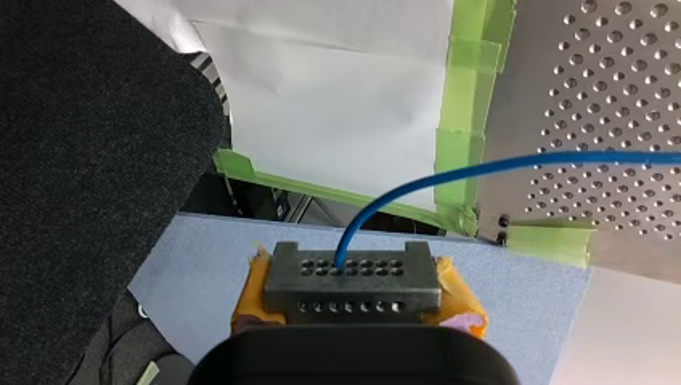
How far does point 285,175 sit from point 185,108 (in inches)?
5.63

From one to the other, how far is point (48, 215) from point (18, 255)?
41 millimetres

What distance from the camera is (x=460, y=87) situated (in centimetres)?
39.7

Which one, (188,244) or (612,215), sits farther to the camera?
(188,244)

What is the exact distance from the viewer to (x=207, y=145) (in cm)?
53.1

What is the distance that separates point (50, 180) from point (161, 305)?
0.413 meters

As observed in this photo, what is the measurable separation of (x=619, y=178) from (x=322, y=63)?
277 millimetres

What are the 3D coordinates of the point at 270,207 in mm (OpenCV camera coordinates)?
(-159, 4, 1065)

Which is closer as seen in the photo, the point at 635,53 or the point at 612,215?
the point at 635,53

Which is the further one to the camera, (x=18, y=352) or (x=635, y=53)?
(x=18, y=352)

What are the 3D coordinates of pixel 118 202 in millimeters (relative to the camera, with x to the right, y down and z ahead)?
(-215, -3, 465)

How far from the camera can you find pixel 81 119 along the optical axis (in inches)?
17.72

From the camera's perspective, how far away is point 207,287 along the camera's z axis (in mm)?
712

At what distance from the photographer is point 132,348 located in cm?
82.8

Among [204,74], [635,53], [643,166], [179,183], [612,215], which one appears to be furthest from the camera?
[204,74]

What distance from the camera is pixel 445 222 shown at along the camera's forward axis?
0.543 metres

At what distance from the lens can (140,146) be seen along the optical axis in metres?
0.483

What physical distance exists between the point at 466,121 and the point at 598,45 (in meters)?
0.117

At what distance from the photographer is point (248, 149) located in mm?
597

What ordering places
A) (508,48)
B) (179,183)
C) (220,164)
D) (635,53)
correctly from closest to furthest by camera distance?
(635,53), (508,48), (179,183), (220,164)

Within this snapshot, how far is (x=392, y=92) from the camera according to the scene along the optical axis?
43.2 centimetres

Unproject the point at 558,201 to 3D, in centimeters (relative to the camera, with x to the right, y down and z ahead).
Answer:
(20.1, -0.4, 45.2)

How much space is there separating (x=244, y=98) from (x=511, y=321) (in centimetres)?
42.8
